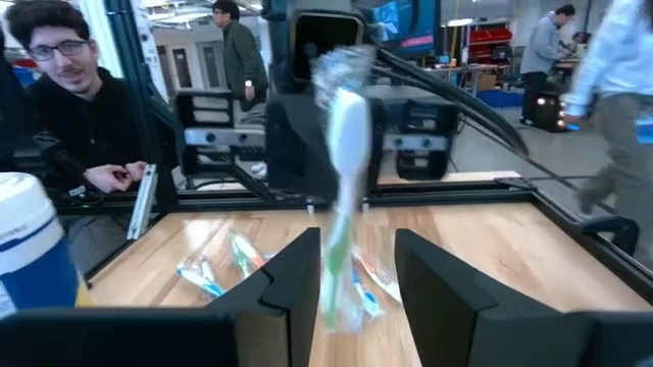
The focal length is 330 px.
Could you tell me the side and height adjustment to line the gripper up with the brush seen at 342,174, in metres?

Left by 0.004 m, up by 0.012 m.

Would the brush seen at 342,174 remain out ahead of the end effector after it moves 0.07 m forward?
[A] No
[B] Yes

[A]

